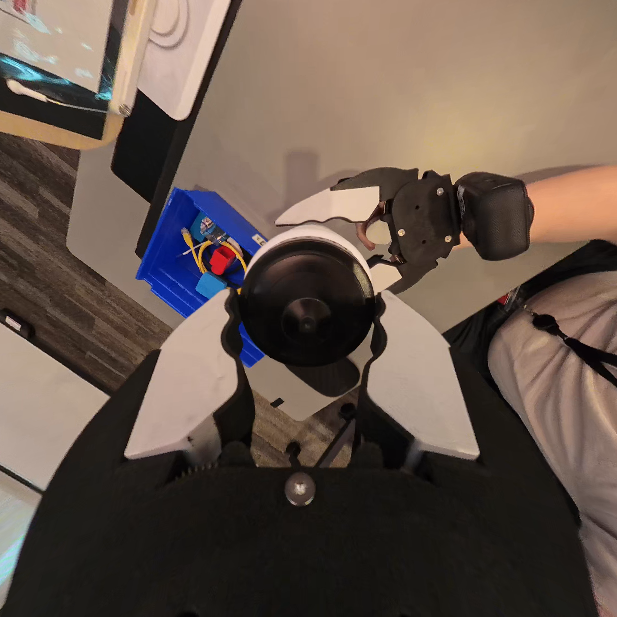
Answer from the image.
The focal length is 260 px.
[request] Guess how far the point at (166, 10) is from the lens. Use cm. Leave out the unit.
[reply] 35.6
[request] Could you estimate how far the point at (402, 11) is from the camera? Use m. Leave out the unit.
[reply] 0.312
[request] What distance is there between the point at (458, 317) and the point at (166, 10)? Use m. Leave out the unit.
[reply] 0.648
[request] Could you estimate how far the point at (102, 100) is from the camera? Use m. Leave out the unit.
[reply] 0.301
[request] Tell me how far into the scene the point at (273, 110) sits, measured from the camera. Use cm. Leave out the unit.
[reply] 39.3
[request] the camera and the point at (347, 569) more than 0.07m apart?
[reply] No.
